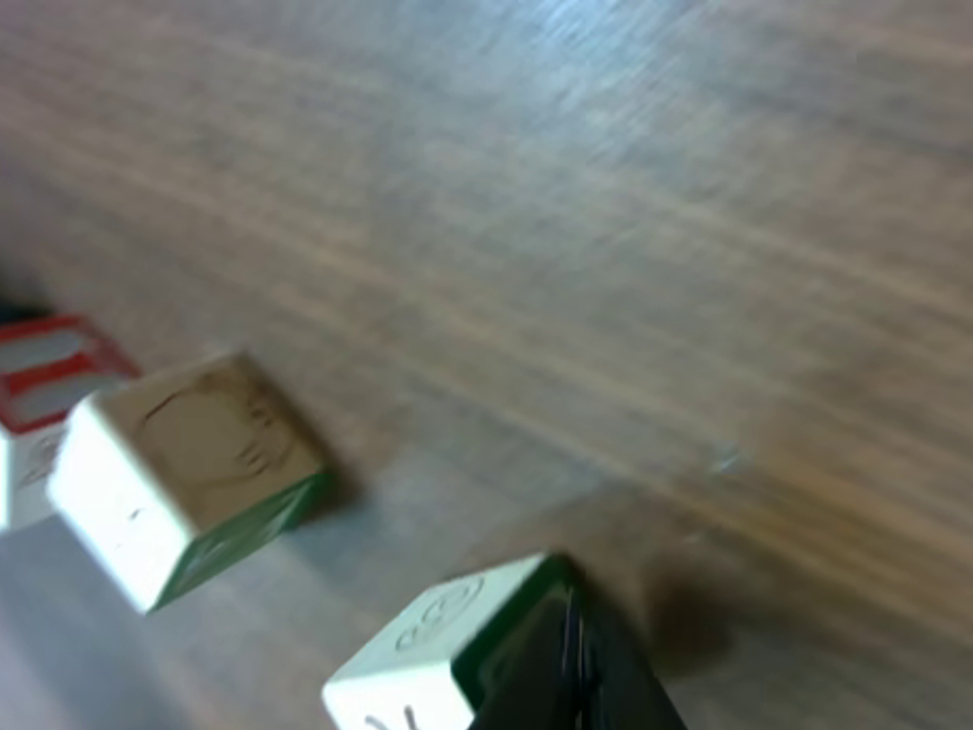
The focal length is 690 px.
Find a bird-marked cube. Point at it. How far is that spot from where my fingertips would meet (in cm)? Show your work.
Where the fingertips would meet: at (578, 630), depth ≈ 9.5 cm
Bird-marked cube: at (189, 477), depth ≈ 11.5 cm
Forward = object depth − fingertip depth = 11.5 − 9.5 = 2.0 cm
Right of the fingertips ≈ -6.6 cm
Down from the fingertips ≈ -1.8 cm
Distance = √(forward² + right² + down²) = √(2.0² + (-6.6)² + (-1.8)²) = 7.1 cm
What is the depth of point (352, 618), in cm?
14.6
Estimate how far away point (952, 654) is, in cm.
8.8
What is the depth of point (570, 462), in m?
0.11
